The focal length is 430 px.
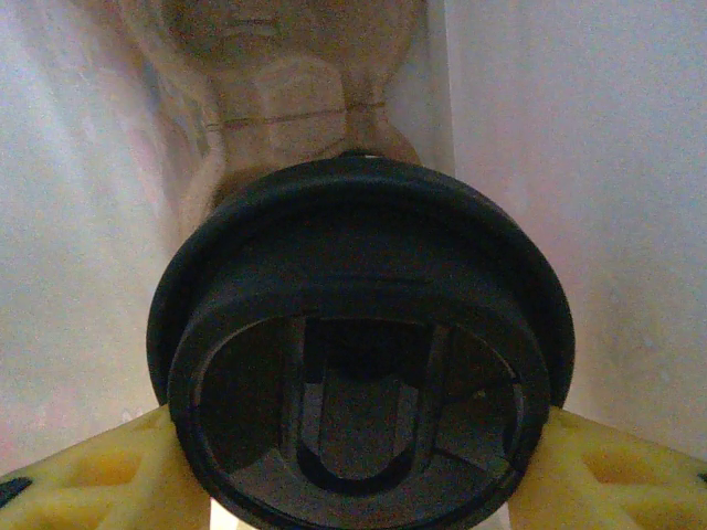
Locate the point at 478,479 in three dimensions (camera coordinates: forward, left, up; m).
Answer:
(0.083, -0.024, -0.041)

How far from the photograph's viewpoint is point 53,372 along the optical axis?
25.0 centimetres

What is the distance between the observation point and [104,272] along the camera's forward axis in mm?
227

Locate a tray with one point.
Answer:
(276, 99)

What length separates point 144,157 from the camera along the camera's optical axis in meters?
0.206

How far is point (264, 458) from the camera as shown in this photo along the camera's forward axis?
3.22 inches

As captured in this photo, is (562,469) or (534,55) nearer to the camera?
(562,469)

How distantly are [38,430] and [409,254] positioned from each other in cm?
30.0

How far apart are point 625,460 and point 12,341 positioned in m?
0.293

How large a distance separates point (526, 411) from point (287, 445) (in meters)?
0.043

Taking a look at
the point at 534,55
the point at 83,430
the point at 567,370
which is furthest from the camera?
the point at 83,430

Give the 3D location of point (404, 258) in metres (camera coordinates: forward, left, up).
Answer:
(0.067, -0.008, 0.002)

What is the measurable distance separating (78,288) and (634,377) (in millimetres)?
321

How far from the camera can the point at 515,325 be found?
6.7cm

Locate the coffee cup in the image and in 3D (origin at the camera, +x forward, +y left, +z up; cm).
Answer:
[359,364], at (7.3, -0.1, -1.6)

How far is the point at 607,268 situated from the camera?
23.1 centimetres

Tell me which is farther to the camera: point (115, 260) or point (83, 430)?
point (83, 430)

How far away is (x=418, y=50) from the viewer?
18.7 cm

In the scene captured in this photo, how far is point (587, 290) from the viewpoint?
235mm
